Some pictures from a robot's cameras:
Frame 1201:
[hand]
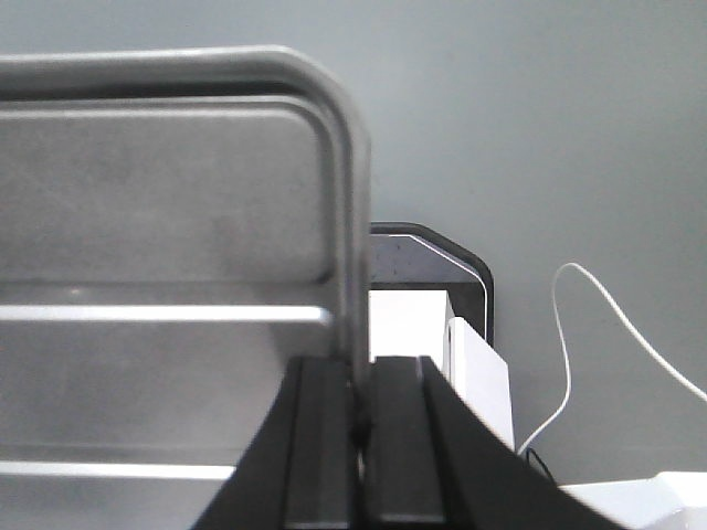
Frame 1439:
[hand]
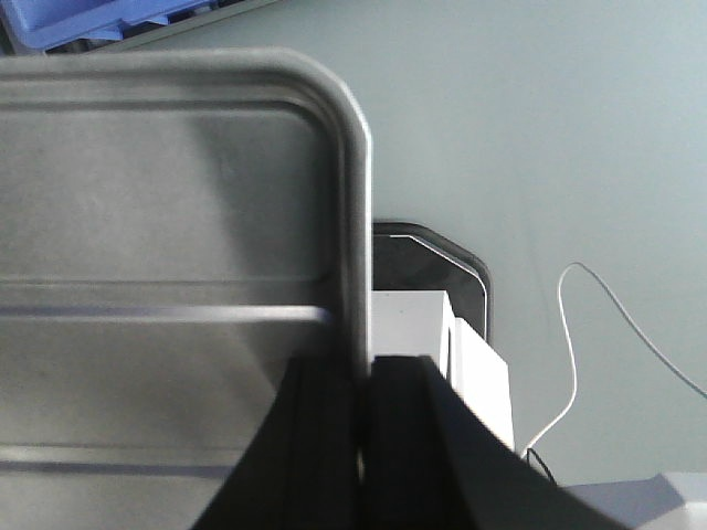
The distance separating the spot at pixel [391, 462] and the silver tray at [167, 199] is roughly 7.2 centimetres.
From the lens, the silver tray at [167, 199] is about 11.8 centimetres away.
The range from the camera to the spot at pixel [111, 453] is 15.2 centimetres.
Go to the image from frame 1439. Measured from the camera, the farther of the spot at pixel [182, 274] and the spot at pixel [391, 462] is the spot at pixel [182, 274].
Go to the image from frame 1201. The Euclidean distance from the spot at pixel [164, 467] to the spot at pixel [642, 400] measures 127.8 centimetres.
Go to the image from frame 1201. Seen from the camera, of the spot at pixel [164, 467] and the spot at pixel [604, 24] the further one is the spot at pixel [604, 24].
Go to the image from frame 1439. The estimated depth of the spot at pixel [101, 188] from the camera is 11.8 centimetres.
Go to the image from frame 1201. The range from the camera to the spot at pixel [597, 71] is 105.7 centimetres.
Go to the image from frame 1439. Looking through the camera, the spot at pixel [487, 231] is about 98.1 centimetres away.
